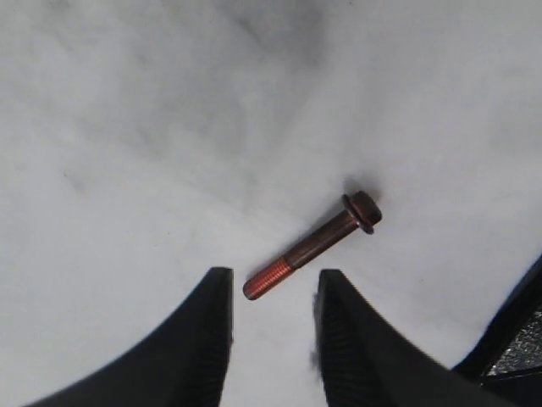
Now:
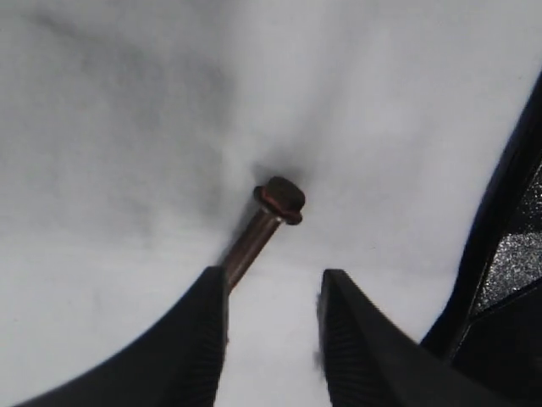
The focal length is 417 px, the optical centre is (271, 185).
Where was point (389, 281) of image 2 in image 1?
[423, 317]
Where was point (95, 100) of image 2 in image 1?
[258, 88]
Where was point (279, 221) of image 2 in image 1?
[357, 225]
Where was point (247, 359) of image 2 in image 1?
[280, 340]
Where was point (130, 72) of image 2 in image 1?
[291, 76]
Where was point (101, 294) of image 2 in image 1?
[194, 237]
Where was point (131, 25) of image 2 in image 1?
[306, 44]
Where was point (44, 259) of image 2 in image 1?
[167, 193]
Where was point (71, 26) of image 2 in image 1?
[266, 32]
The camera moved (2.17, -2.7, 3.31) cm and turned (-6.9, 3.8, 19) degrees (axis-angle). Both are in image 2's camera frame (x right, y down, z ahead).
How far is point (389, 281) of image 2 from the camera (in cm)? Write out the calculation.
Same point in image 1: (423, 317)
Lens distortion: small
With the camera's turn undone = (423, 317) rotated by (6.9, -3.8, -19) degrees = (415, 213)
Disparity in y = 213 - 281 = -68 px
Pixels from centre = 213 - 185 = 28 px
Depth = (focal length * move down - pixels from centre * move ahead) / disparity = (417 * (-2.7) - 28 * 3.31) / (-68) = (-1125.9 - 92.68) / (-68) = -1218.58 / (-68) = 17.9 cm
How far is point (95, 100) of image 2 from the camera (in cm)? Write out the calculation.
Same point in image 1: (258, 88)
Lens distortion: small
With the camera's turn undone = (258, 88) rotated by (6.9, -3.8, -19) degrees = (189, 48)
Disparity in x = 189 - 95 = 94 px
Pixels from centre = 189 - 271 = -82 px
Depth = (focal length * move right - pixels from centre * move ahead) / disparity = (417 * 2.17 - (-82) * 3.31) / 94 = (904.89 - (-271.42)) / 94 = 1176.31 / 94 = 12.5 cm
